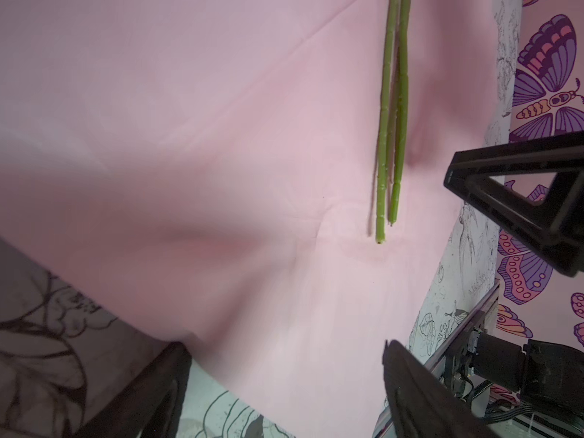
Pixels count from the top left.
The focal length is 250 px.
> What's the distance to the point at column 486, row 351 from the camera position? Round it.
39 centimeters
> what is distance of the point at column 194, row 256 to the camera
Round it.
10 centimeters
> Under 20 centimeters from the camera, the point at column 229, row 313?
Yes
> The point at column 142, row 126: less than 3 centimeters from camera?
No
> What distance separates the point at column 229, row 313 from the point at column 285, row 391? Round it.
6 centimeters
> Guess how far the point at column 130, row 138 is from the lens. Round it.
8 centimeters
> camera to the point at column 56, row 68 distance pls
Round it.
6 centimeters
> If you measured straight from the point at column 142, row 126 to the point at column 194, row 256 with a ruler, what would you get? Round it.
5 centimeters
